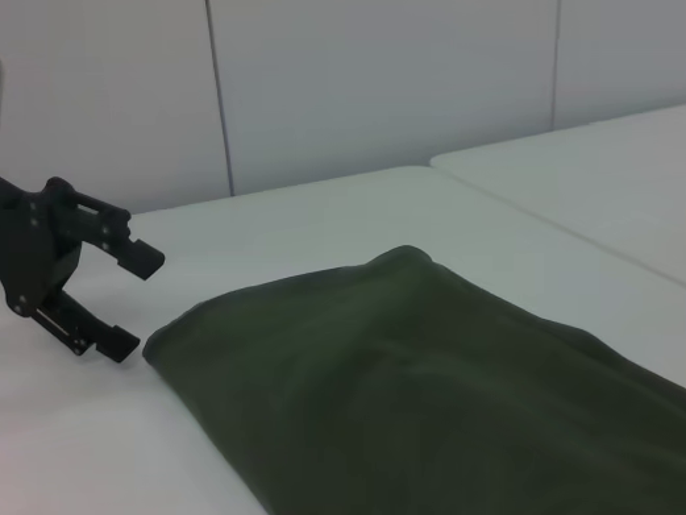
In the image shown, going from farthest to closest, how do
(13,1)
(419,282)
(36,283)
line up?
1. (13,1)
2. (419,282)
3. (36,283)

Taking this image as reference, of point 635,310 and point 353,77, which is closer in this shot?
point 635,310

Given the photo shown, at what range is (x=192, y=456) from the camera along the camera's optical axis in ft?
1.315

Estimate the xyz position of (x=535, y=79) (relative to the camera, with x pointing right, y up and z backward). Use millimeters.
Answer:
(221, 204, -920)

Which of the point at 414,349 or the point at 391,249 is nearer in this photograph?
the point at 414,349

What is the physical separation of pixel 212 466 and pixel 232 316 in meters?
0.146

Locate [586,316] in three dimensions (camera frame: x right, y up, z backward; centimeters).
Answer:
(15.6, -3.8, -50.9)

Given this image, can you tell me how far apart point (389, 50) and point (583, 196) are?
10.22 inches

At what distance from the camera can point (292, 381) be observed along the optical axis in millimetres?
446

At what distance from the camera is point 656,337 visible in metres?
0.477

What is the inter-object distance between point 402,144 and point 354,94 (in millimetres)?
83

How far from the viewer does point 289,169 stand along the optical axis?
84.0 centimetres

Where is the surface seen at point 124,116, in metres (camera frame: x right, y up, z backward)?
(-0.205, 0.132, -0.758)

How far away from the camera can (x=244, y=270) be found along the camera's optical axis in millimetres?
617

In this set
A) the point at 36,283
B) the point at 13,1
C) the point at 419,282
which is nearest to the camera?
the point at 36,283

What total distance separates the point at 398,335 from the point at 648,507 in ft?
0.599

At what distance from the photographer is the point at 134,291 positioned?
0.593 metres

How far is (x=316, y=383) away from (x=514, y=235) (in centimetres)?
27.0

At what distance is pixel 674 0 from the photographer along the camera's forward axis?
3.122 ft

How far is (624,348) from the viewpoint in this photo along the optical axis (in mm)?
468

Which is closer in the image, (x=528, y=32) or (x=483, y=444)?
(x=483, y=444)

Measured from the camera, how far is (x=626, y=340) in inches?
18.76

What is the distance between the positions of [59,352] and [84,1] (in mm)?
348
